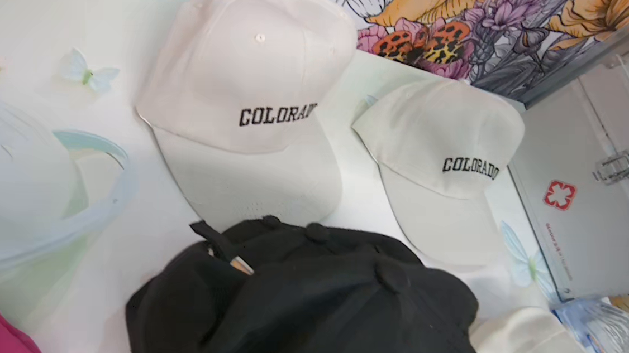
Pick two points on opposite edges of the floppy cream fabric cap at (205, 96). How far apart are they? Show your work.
Actual span ≈ 14.7 cm
Endpoints: (142, 90), (314, 108)
Apparent span = √((314 − 142)² + (108 − 90)²) = 173 px
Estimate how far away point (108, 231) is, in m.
0.279
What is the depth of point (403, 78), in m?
0.538
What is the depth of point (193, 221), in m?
0.311
